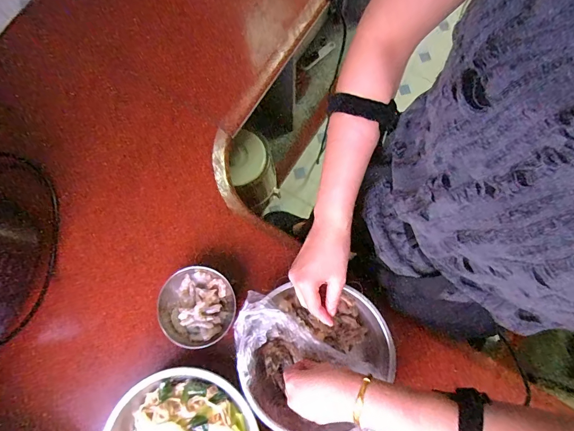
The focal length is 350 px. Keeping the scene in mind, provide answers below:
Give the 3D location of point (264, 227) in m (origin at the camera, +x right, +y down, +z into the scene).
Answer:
(-0.039, 0.022, 0.610)

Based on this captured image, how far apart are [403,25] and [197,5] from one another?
0.53 m

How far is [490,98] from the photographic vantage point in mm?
210

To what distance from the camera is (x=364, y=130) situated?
399 millimetres

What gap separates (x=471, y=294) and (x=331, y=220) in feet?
0.54

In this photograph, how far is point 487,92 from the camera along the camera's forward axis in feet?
0.69

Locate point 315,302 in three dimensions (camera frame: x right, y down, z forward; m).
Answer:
(0.034, 0.106, 0.429)

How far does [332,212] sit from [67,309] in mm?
454

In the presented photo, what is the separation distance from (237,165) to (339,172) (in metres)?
0.66

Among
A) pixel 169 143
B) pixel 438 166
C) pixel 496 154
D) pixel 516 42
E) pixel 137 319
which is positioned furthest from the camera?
pixel 169 143

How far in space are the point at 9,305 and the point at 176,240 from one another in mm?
259

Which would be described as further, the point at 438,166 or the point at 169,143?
the point at 169,143

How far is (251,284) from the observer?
0.60 meters

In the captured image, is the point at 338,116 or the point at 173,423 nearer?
the point at 338,116

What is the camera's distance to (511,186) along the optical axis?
0.22 metres

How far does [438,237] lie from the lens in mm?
309

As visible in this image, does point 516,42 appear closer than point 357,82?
Yes

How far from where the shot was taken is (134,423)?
486 mm

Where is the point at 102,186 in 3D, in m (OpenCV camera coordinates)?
(-0.322, -0.050, 0.616)

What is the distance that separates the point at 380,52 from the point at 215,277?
377 mm

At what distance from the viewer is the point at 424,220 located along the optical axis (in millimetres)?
315

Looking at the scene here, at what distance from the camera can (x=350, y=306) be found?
19.97 inches

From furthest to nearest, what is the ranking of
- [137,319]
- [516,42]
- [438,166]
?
[137,319] → [438,166] → [516,42]
